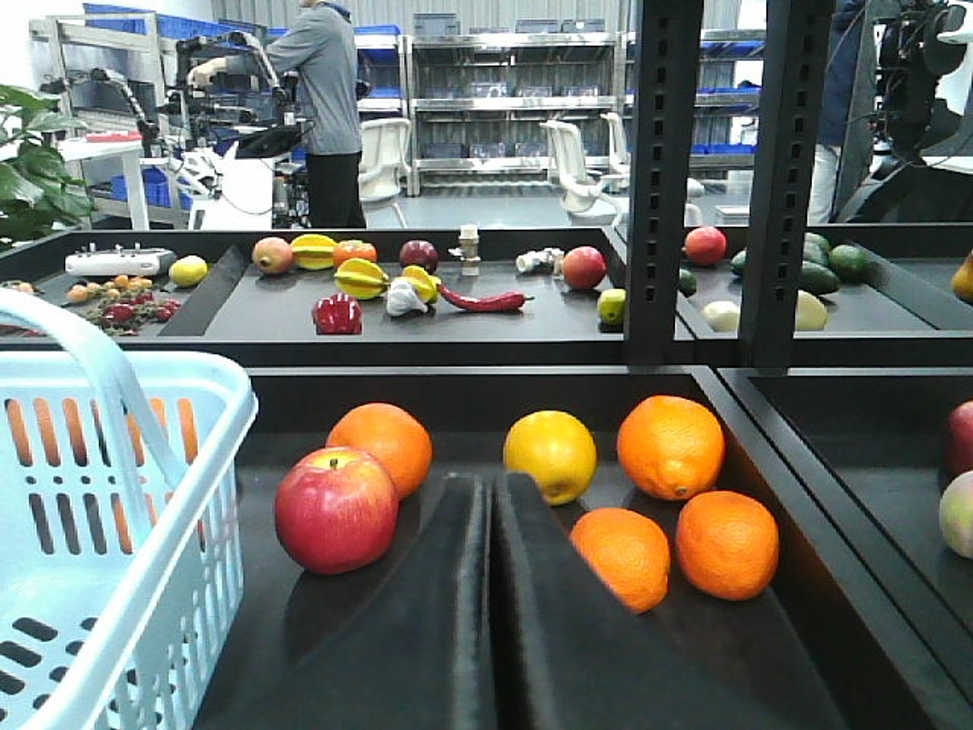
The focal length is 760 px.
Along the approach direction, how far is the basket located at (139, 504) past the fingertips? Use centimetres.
28.2 centimetres ahead.
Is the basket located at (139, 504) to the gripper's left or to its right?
The answer is left.
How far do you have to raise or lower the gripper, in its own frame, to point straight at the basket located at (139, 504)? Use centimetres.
Move the gripper 18.0 centimetres down.
